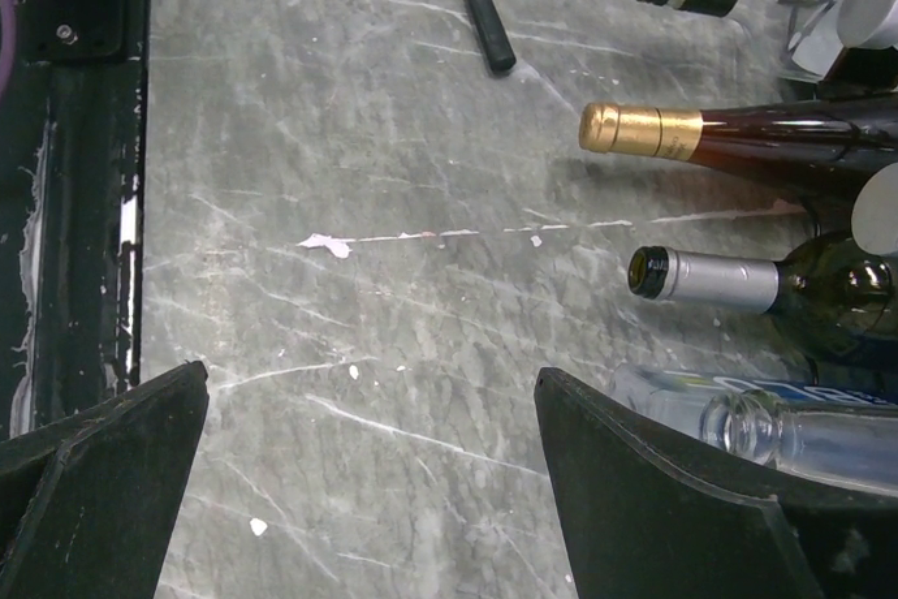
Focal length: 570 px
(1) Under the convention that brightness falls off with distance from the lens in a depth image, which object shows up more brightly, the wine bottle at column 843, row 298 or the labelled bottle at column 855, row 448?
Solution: The labelled bottle.
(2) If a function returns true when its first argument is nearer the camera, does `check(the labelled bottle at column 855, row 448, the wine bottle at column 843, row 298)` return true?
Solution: Yes.
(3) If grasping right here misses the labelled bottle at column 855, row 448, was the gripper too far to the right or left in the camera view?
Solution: Left.
